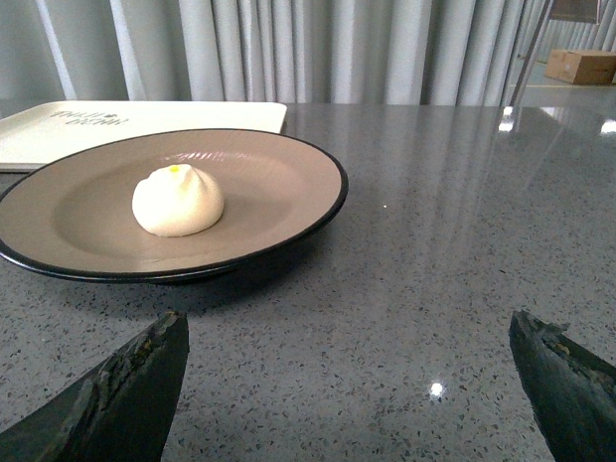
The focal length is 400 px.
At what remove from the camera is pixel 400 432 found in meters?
0.16

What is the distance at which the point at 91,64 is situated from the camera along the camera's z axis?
2.205 feet

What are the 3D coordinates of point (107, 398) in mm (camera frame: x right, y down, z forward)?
(-34, 29, 67)

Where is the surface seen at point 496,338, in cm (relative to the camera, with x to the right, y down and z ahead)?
(9.9, 5.7, 20.7)

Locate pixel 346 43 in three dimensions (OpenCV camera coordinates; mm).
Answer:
(61, -302, 635)

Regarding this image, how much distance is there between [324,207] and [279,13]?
0.49 m

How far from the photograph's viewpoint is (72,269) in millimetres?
179

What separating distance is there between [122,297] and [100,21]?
0.61 m

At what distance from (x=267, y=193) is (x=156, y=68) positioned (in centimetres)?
49.2

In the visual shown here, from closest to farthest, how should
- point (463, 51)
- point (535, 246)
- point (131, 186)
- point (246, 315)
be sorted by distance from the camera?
point (246, 315) → point (535, 246) → point (131, 186) → point (463, 51)

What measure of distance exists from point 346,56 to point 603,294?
533 mm

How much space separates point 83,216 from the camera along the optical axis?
26.6cm

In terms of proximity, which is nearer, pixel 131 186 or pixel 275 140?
pixel 131 186

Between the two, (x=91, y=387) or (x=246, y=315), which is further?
(x=246, y=315)

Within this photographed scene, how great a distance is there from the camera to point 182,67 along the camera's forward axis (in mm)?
681

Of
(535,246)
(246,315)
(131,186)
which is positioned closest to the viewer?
(246,315)

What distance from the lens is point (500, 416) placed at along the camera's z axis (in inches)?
6.62

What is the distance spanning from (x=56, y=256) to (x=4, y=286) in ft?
0.27

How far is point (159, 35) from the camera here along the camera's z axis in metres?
0.65

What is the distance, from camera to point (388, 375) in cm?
18.6

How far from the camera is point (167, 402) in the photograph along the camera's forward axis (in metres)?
0.09

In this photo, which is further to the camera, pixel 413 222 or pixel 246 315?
pixel 413 222

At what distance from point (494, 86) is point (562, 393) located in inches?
27.37
